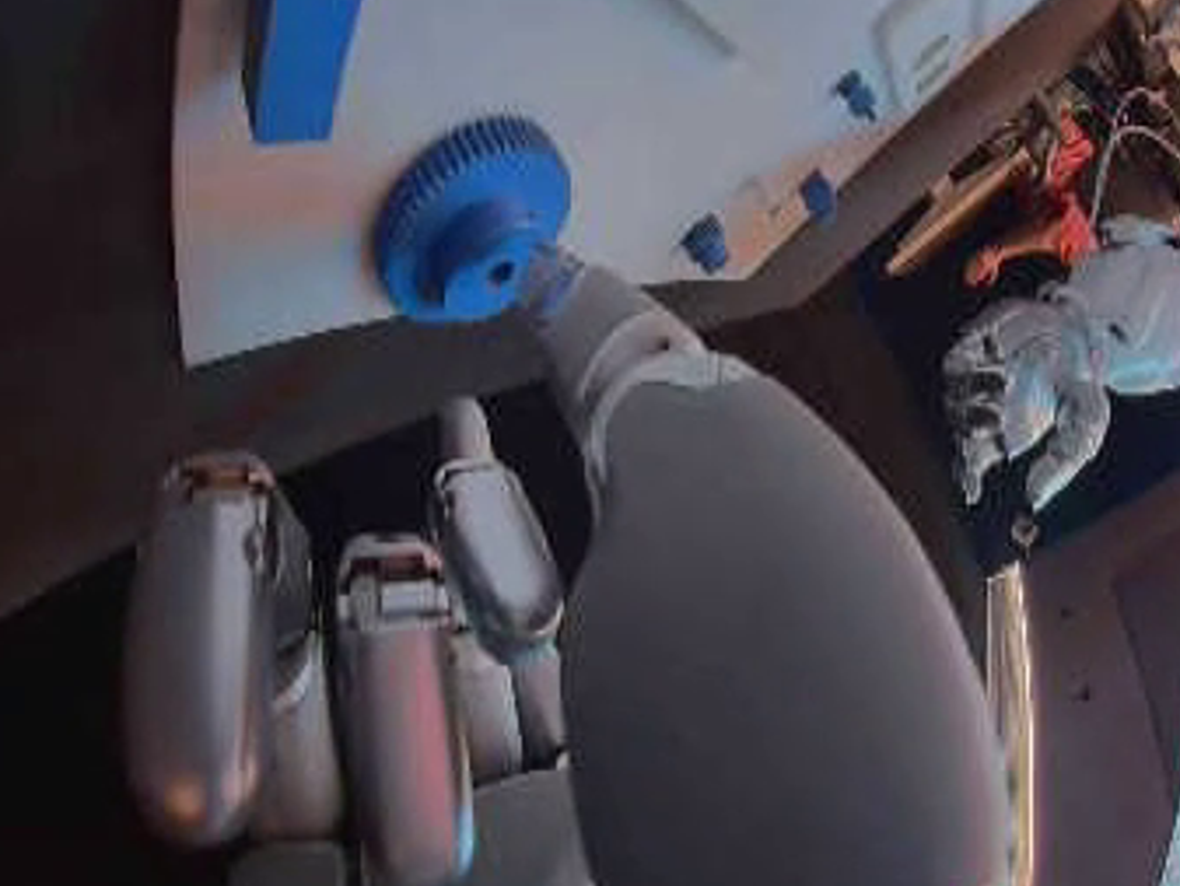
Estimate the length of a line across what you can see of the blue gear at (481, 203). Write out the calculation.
Actual size ≈ 5.6 cm
Opposite edges: (404, 313), (537, 125)
Size in the image = √((537 - 404)² + (313 - 125)²) = 230 px
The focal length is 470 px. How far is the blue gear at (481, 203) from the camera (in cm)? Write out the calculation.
Distance from the camera = focal length × actual size / size in the image = 470 × 5.6 / 230 = 11.4 cm
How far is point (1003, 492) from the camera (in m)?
2.152
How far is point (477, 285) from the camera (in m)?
0.122
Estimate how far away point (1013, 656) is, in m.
1.676
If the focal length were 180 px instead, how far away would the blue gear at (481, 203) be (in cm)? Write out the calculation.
Distance from the camera = focal length × actual size / size in the image = 180 × 5.6 / 230 = 4.4 cm
